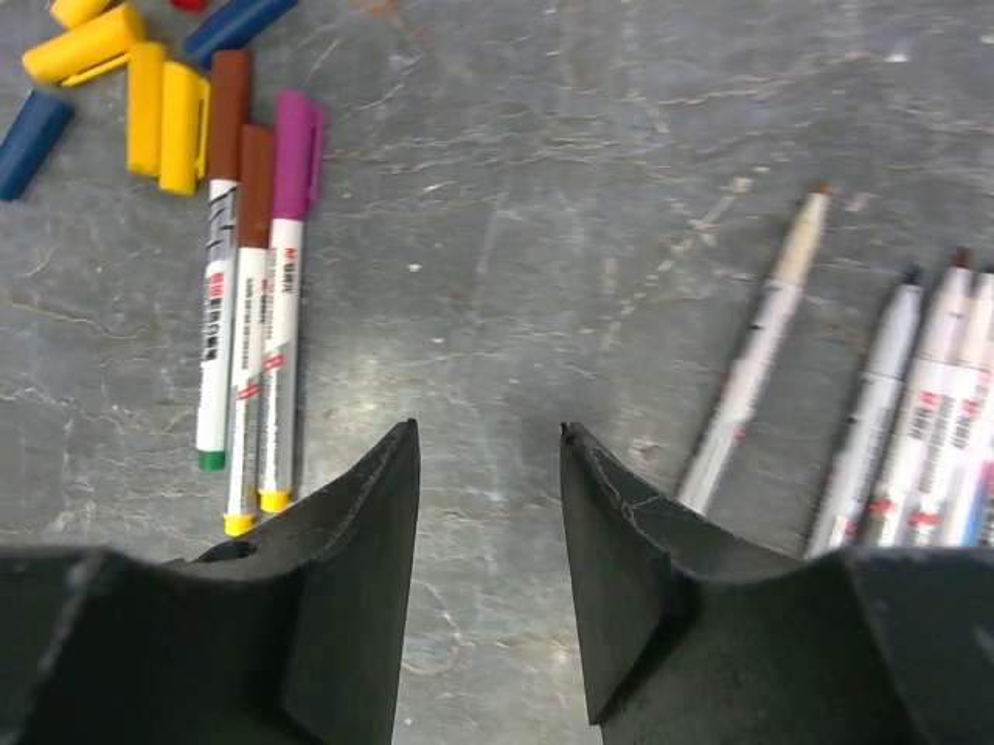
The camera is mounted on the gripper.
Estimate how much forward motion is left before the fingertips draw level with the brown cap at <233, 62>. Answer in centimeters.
Looks like 12 centimeters.

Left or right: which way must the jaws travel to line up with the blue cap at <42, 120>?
Left, as far as I can tell.

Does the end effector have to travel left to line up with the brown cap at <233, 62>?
yes

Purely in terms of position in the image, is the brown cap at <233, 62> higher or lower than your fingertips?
The brown cap at <233, 62> is higher in the image.

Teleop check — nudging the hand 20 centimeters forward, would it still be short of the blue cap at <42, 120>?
no

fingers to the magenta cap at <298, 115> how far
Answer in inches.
I'd put it at 5 inches.

